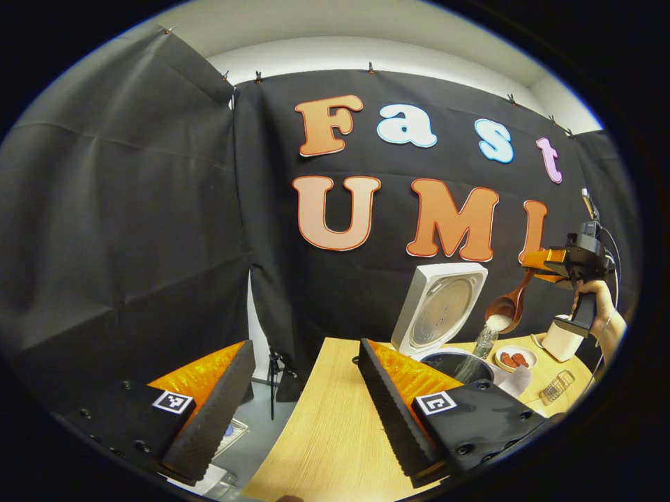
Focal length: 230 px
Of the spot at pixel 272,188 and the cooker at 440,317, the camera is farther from the spot at pixel 272,188.
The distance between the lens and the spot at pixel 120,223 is 305 mm.
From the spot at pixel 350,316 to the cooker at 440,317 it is 509 mm.
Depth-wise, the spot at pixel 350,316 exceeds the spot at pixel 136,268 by 564 mm.
